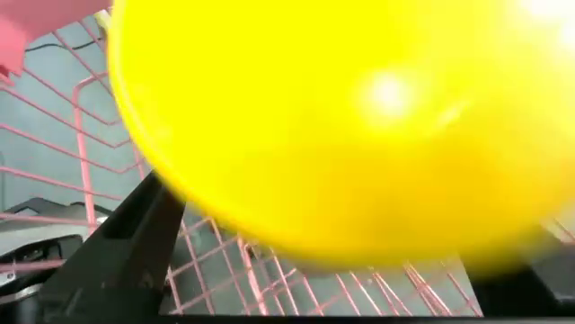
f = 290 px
Depth of the spot at pixel (x=16, y=42) from the viewer in centimetres? Round it. Number only.
=> 19
